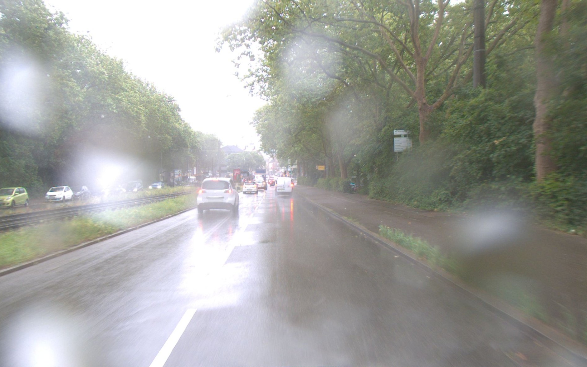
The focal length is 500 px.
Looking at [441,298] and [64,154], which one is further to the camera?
[64,154]

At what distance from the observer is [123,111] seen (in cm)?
5927

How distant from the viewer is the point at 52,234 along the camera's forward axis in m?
11.2

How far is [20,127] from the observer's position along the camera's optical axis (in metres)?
46.9

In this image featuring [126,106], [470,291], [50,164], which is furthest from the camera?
[126,106]

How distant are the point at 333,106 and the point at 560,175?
41935mm

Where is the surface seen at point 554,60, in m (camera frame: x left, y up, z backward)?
(-7.97, 3.56, -15.27)

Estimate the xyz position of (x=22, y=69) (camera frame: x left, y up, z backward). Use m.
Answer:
(19.27, 7.71, -35.85)

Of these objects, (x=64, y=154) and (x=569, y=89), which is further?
(x=64, y=154)

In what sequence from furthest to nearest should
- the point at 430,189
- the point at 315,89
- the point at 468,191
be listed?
the point at 315,89
the point at 430,189
the point at 468,191

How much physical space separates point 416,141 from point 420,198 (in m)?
3.95

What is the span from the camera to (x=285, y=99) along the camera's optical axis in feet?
131

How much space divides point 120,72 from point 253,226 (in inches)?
2111

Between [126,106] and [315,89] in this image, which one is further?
[126,106]

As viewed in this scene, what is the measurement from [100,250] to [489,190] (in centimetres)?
1153

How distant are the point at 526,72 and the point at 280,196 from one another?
108 feet

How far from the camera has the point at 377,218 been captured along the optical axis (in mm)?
18692

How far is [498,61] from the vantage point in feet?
52.8

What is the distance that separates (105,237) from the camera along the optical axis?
13.3 meters

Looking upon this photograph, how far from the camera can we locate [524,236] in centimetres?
1149

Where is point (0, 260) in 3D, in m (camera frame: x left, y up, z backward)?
(5.03, -1.26, -8.67)

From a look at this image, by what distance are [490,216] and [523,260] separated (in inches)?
328

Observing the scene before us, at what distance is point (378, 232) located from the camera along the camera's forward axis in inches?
540
